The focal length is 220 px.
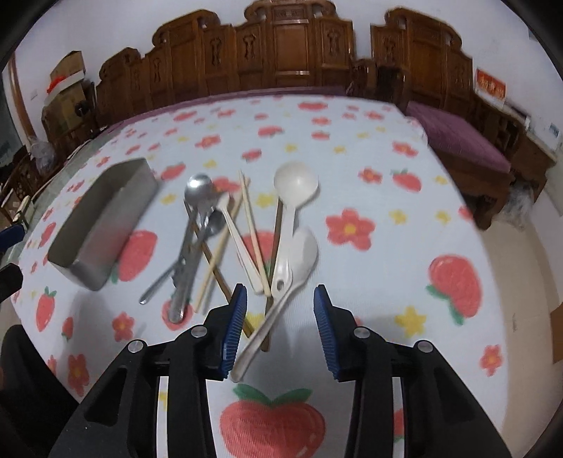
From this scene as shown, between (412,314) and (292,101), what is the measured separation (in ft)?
1.871

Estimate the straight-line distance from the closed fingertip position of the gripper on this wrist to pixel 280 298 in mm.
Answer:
54

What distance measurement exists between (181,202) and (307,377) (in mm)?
263

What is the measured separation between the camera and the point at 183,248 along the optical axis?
0.225m

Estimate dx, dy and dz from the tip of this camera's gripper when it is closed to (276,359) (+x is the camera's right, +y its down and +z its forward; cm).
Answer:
(-0.4, 5.9, 2.3)

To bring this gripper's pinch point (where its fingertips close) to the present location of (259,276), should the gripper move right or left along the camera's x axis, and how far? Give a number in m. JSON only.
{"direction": "left", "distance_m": 0.020}

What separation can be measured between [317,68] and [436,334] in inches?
50.58

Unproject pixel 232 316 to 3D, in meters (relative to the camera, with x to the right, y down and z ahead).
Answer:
(-0.021, 0.035, 0.089)

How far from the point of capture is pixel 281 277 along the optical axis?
7.23 inches

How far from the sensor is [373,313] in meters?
0.167

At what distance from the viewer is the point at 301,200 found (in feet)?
0.818

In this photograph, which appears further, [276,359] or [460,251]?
[460,251]

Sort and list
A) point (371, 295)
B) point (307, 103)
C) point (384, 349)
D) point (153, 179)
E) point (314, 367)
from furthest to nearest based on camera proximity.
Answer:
point (307, 103)
point (153, 179)
point (371, 295)
point (314, 367)
point (384, 349)

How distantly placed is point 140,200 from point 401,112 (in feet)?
2.646

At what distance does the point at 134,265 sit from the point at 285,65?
4.114 ft

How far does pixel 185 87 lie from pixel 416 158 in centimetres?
143.3

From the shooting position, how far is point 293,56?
898 millimetres

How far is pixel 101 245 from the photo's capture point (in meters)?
0.195

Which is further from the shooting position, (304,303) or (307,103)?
(307,103)

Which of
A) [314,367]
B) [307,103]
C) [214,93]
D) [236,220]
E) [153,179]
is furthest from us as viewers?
[214,93]

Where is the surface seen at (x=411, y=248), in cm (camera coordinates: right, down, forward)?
(14.2, 1.2, 20.3)

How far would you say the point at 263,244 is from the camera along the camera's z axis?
0.223 meters

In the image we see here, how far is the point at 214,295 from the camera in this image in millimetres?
191

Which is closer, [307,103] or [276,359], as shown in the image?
[276,359]

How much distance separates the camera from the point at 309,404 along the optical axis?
126 mm

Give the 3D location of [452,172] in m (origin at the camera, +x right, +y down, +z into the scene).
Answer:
(0.684, -0.258, 0.632)

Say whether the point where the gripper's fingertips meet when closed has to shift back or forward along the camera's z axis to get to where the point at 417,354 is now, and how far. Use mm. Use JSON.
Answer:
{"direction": "back", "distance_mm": 71}
